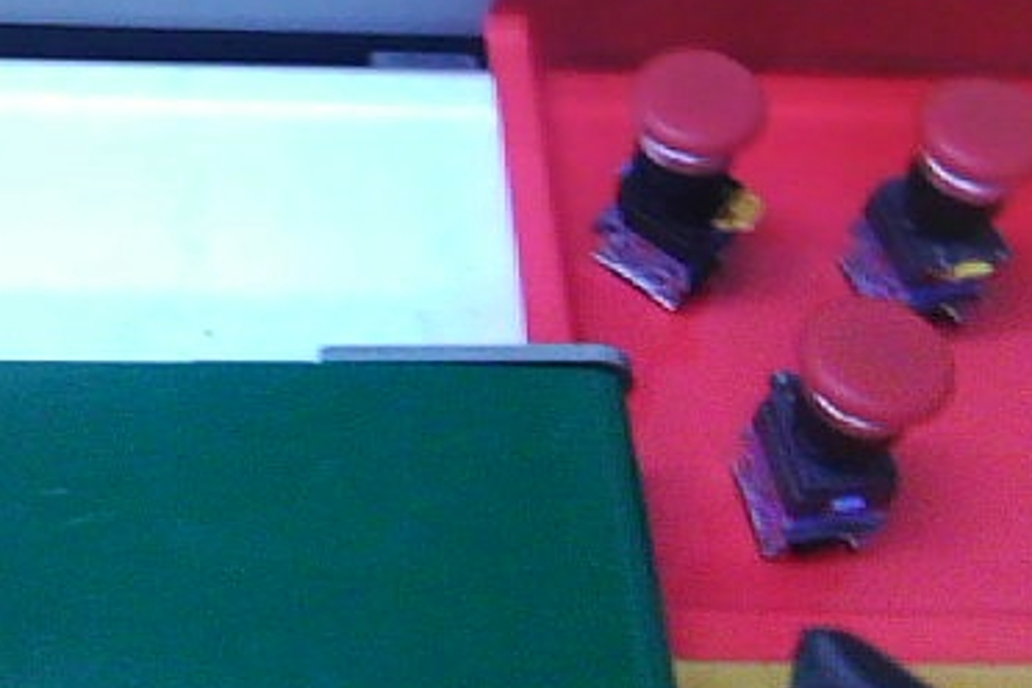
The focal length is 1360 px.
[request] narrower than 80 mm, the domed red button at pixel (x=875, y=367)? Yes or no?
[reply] Yes
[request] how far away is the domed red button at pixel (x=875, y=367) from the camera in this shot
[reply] 333 mm
